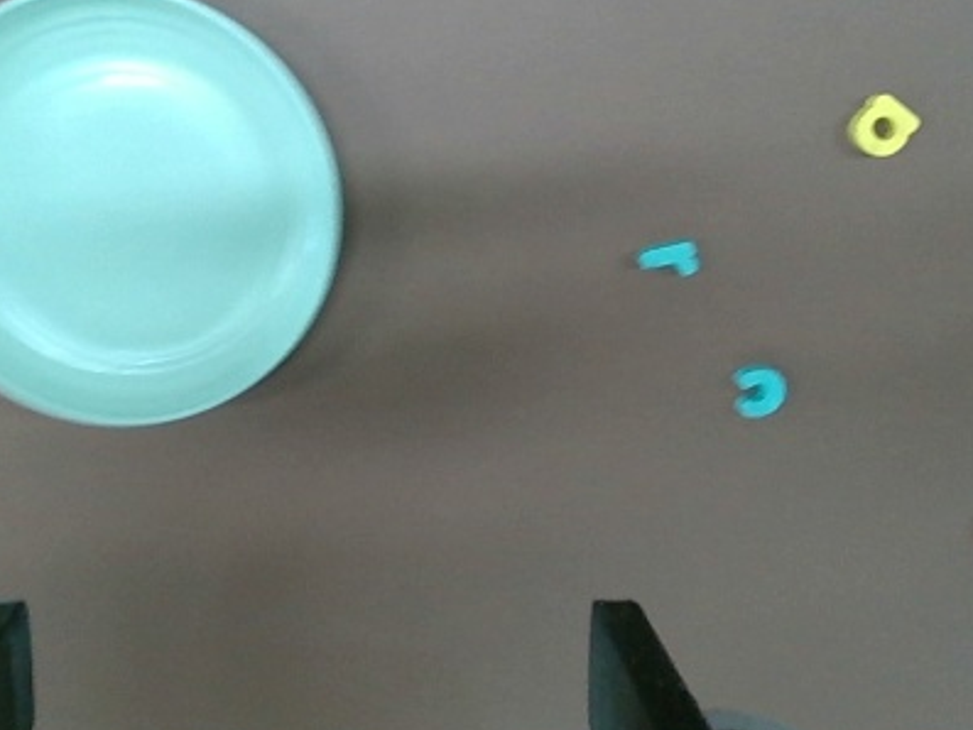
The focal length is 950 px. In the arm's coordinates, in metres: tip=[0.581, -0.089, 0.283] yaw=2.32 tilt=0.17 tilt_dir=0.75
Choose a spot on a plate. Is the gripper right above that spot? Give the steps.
Plate: pixel (111, 192)
Going straight down, the gripper lands at: (350, 236)
Error right in the picture ≈ -0.108 m
Error up in the picture ≈ 0.024 m
Picture right, in the arm's axes = (cos(yaw), sin(yaw)) = (cos(2.32), sin(2.32)) = (-0.681, 0.732)
Picture up, in the arm's axes = (-sin(yaw), cos(yaw)) = (-0.732, -0.681)
Move = error right × picture right + error up × picture up = -0.108 × (-0.681, 0.732) + 0.024 × (-0.732, -0.681) = (0.056, -0.095) m
New position = tip + move = (0.581, -0.089) + (0.056, -0.095) = (0.637, -0.184) m
Length of the move = √(0.056² + (-0.095)²) = 0.110 m
Lined up (within 0.02 m)? 0.110 ≥ 0.02, so no
